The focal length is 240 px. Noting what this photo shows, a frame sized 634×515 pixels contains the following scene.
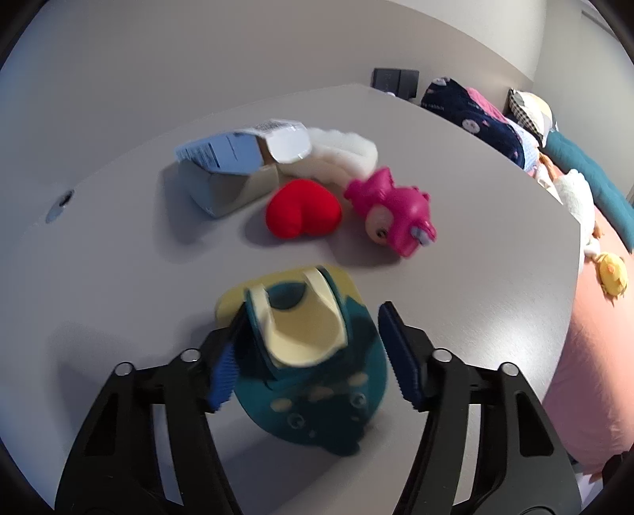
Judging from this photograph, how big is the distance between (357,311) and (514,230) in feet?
0.577

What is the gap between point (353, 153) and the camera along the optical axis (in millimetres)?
172

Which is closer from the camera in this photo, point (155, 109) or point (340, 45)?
point (155, 109)

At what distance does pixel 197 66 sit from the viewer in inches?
9.32

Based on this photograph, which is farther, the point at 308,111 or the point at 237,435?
the point at 308,111

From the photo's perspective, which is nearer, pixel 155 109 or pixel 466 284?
pixel 466 284

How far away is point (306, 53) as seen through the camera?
0.316 metres

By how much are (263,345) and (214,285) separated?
6.8 centimetres

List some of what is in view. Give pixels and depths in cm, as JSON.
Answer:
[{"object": "torn carton", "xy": [238, 166], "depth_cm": 12.4}, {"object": "pink toy", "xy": [397, 214], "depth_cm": 12.7}, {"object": "teal-and-cream toy", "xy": [314, 344], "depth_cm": 8.4}, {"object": "red heart cushion", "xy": [302, 214], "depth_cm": 14.5}]

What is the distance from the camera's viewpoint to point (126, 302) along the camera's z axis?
0.123 m

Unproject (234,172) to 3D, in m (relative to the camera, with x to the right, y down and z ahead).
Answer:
(-0.049, -0.047, 0.131)

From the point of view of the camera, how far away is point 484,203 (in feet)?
0.630

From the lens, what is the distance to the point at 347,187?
0.524 ft

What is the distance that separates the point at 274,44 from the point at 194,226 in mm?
328

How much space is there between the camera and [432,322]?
0.124 m

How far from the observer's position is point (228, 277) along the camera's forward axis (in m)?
0.139

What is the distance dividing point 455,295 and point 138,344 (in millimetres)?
195

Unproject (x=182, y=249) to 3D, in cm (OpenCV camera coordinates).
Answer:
(-9.4, -0.2, 15.1)
